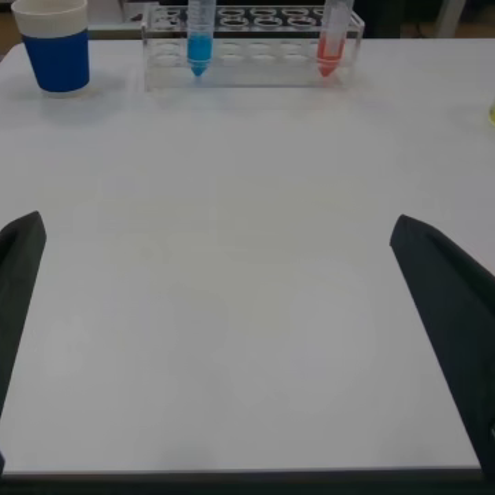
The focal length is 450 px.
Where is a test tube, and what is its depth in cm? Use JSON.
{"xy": [198, 47], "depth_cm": 48.5}
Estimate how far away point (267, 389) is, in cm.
24.1
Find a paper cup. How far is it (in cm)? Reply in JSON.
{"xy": [51, 19], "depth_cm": 43.4}
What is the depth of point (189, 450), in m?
0.218
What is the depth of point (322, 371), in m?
0.248
